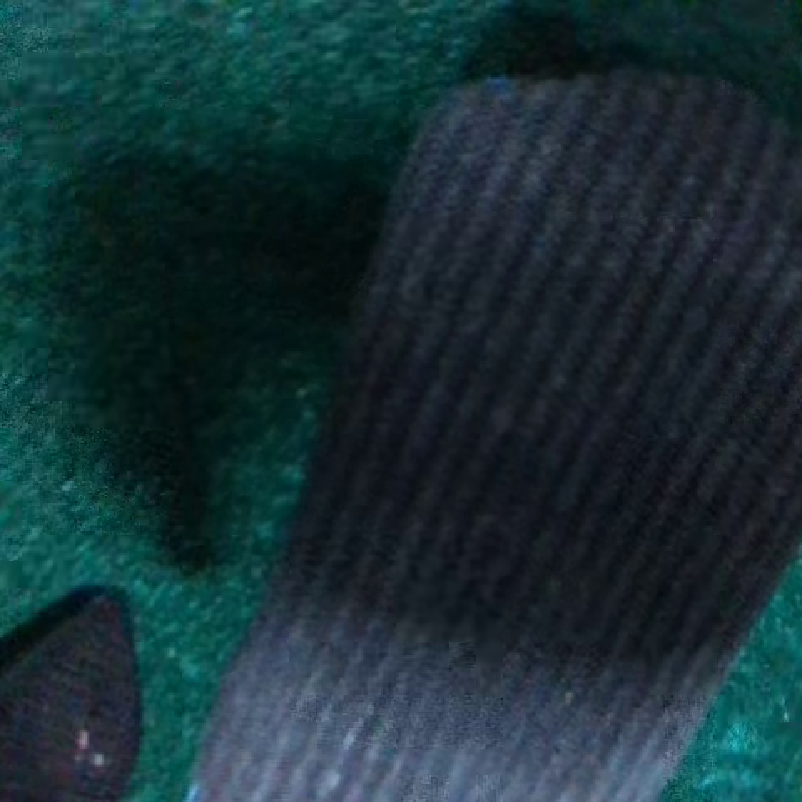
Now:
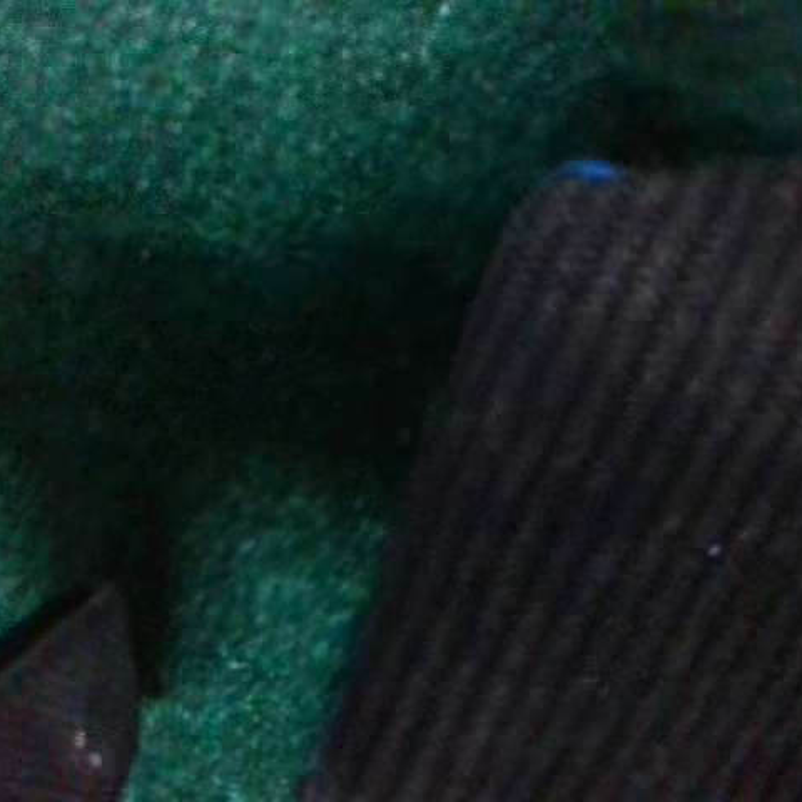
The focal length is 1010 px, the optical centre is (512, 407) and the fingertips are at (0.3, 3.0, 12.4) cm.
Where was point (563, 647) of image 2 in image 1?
[468, 491]
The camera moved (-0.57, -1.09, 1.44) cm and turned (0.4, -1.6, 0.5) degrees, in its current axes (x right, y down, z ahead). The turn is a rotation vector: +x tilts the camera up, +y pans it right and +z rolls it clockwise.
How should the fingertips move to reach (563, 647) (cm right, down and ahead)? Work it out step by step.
Match in image 1: (468, 491)
Lens distortion: small
Without the rotation = (468, 491) rotated by (-0.4, 1.6, -0.5) degrees = (497, 498)
Disparity in y = 498 − 647 = -149 px
Pixels from centre = 498 − 407 = 91 px
Depth = (focal length × move down − pixels from centre × move ahead) / disparity = (1010 × (-1.09) − 91 × 1.44) / (-149) = (-1100.9 − 131.04) / (-149) = -1231.94 / (-149) = 8.3 cm
Right of the camera = (x − centre x) × depth / focal length = (563 − 512) × 8.3 / 1010 = 0.4 cm
Down from the camera = (y − centre y) × depth / focal length = (647 − 407) × 8.3 / 1010 = 2.0 cm
Offset = (right, down, depth) − fingertips = (0.4, 2.0, 8.3) − (0.3, 3.0, 12.4) = (0.1, -1.0, -4.1) cm
Would the fingertips close on that exact spot? no
